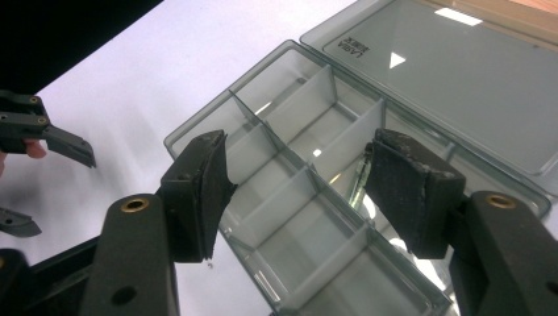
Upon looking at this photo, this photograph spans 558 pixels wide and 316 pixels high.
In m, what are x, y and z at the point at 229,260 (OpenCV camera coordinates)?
(-0.034, 0.072, 0.201)

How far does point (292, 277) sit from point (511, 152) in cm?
16.0

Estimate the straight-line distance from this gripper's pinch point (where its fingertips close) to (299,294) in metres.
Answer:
0.068

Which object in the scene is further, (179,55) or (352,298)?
(179,55)

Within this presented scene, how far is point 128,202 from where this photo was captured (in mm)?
72

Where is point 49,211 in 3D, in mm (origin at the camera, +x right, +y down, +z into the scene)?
(-224, 53, 277)

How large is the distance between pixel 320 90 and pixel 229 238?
0.125m

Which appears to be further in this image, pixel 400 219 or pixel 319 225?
pixel 319 225

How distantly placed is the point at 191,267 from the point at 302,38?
9.06 inches

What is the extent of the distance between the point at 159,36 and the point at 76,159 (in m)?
0.207

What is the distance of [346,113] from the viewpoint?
229 millimetres

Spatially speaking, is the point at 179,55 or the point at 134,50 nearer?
the point at 179,55

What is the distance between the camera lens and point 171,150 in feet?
0.695

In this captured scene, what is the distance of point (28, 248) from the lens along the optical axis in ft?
0.861

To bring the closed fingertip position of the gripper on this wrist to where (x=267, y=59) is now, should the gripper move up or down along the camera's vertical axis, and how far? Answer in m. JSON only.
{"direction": "up", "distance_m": 0.084}

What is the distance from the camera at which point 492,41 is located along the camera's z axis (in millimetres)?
220

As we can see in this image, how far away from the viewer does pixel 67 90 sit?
1.234 ft

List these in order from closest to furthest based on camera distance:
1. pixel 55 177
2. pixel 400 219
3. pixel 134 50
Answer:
pixel 400 219, pixel 55 177, pixel 134 50

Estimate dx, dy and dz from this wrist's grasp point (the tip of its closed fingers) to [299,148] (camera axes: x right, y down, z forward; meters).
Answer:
(0.008, -0.014, 0.115)

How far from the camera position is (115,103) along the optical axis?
0.330 m

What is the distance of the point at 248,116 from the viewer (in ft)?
0.778

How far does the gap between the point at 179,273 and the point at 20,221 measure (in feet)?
0.345

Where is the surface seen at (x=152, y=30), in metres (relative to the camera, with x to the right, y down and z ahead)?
(-0.170, -0.170, 0.382)

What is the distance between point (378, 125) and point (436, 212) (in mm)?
129

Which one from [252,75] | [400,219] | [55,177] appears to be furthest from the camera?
[55,177]

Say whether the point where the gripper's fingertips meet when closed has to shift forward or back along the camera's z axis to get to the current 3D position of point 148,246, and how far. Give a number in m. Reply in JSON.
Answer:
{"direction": "back", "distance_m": 0.055}

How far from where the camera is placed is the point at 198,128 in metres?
0.224
